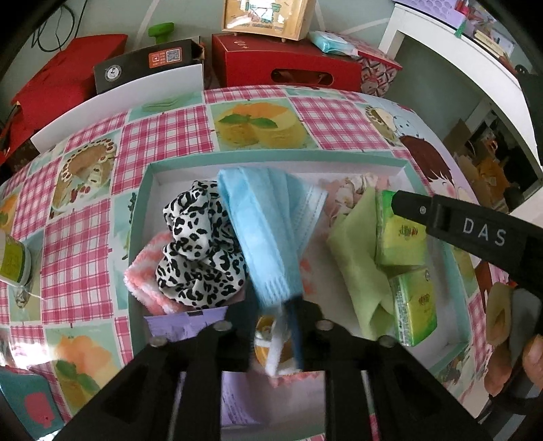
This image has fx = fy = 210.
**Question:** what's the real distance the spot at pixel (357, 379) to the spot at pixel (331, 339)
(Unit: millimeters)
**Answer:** 22 millimeters

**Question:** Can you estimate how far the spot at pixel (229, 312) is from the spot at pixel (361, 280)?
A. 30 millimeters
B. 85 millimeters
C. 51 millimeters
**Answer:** B

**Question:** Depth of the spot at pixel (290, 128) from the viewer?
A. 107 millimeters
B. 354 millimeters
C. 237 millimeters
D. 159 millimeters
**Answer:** C

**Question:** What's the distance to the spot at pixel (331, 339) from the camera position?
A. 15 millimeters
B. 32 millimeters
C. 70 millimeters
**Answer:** C

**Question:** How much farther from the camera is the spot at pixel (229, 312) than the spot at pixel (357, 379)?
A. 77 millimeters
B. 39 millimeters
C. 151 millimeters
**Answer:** B

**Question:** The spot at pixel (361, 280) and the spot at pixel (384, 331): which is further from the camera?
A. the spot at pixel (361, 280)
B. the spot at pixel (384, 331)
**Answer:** B

